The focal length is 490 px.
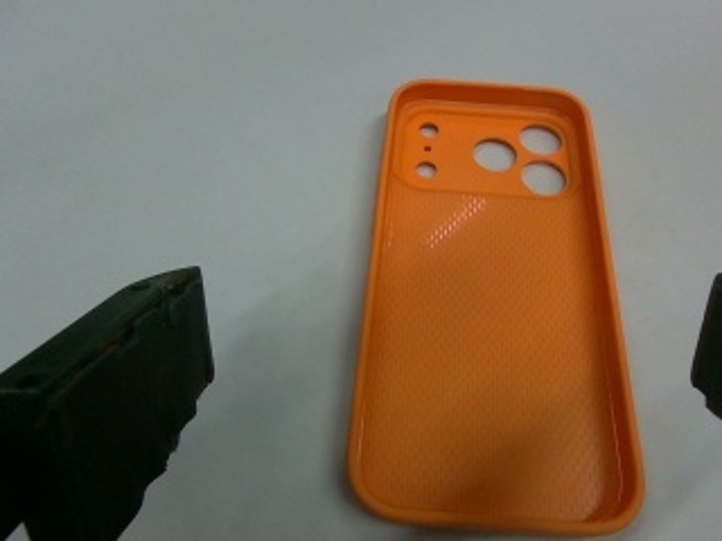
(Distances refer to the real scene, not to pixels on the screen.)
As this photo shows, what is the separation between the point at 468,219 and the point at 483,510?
0.091 metres

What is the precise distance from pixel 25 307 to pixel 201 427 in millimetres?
72

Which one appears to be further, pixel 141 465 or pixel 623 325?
pixel 623 325

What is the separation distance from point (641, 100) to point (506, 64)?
0.060m

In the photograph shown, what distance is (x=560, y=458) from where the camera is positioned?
127mm

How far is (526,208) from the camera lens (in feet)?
0.554

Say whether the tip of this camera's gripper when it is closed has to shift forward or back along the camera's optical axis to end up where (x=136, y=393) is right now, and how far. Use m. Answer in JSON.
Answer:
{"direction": "back", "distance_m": 0.041}

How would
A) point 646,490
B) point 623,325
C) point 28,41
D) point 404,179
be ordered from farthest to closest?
point 28,41 → point 404,179 → point 623,325 → point 646,490

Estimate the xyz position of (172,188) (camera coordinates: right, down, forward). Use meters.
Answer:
(-0.068, -0.030, 0.185)

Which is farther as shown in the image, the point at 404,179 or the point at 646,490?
the point at 404,179

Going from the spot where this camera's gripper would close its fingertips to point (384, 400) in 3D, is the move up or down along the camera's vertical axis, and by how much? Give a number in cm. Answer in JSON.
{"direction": "down", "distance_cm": 2.9}

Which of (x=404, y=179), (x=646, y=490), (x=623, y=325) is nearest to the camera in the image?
(x=646, y=490)

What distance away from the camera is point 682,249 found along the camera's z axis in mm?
159

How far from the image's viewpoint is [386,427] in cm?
13.5

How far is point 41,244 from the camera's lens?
0.175 meters

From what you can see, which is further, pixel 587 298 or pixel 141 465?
pixel 587 298

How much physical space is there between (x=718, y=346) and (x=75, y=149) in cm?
21.6

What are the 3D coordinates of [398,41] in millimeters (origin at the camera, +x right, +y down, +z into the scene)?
(17, -105, 223)

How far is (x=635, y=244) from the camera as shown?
161 millimetres

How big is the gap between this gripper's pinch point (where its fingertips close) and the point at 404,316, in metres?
0.040

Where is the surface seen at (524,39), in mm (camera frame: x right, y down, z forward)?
(76, -107, 220)

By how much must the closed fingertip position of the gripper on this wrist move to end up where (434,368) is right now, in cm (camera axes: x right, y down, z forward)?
(0.1, 2.1, 3.0)

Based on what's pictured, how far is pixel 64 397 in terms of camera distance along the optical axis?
5.9cm

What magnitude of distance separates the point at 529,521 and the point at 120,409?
99mm

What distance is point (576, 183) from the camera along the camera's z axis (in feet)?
0.570

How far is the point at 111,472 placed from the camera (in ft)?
0.216

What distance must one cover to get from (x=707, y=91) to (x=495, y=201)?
11.7cm
